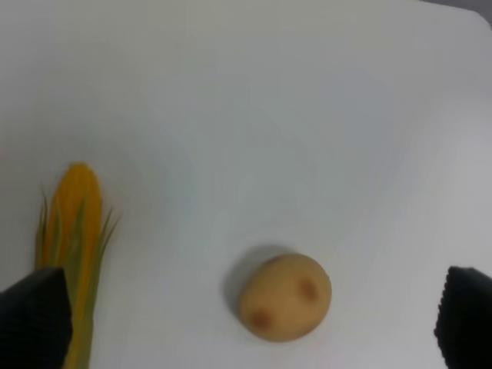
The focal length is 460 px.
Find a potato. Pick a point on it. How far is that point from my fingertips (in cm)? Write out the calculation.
Where the fingertips would meet: pixel (263, 306), depth ≈ 12.0 cm
Potato: pixel (286, 297), depth ≈ 34.4 cm
Ahead = object depth - fingertip depth = 34.4 - 12.0 = 22.4 cm
Right of the fingertips ≈ 2.6 cm
Down from the fingertips ≈ 5.1 cm
Distance = √(ahead² + right² + down²) = √(22.4² + 2.6² + 5.1²) = 23.1 cm
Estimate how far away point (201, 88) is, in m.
0.44
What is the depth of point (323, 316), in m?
0.36
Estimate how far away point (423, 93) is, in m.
0.47
